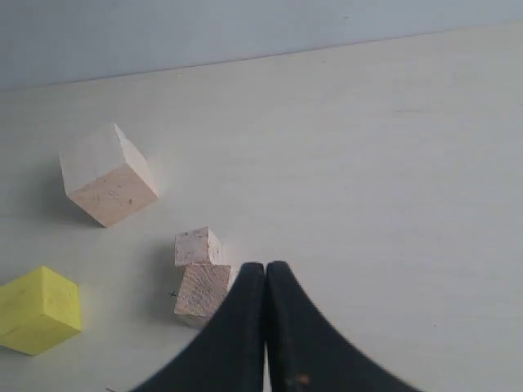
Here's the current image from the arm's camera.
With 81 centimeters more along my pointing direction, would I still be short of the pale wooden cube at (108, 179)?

no

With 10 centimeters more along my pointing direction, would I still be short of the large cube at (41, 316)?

yes

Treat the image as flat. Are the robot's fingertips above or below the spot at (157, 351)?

above

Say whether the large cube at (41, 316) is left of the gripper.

yes

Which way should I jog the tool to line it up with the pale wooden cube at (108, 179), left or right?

left

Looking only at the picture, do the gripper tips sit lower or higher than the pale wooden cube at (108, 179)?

lower

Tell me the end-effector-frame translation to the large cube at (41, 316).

21.6 centimeters left, 19.4 centimeters down, 23.2 centimeters forward

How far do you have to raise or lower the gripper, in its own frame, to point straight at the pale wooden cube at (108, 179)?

9.0 centimeters down

